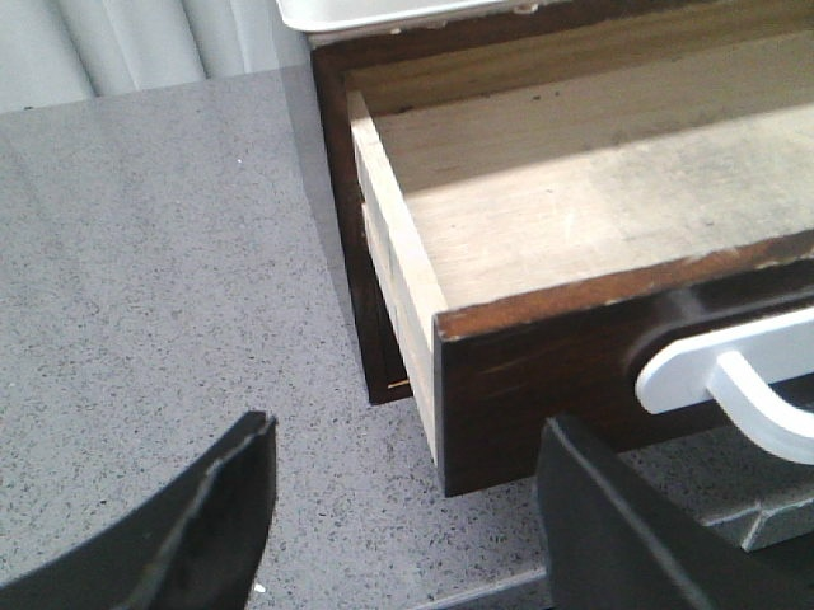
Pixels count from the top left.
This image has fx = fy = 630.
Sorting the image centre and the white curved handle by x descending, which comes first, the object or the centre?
the object
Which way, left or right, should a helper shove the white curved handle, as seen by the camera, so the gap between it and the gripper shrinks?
left
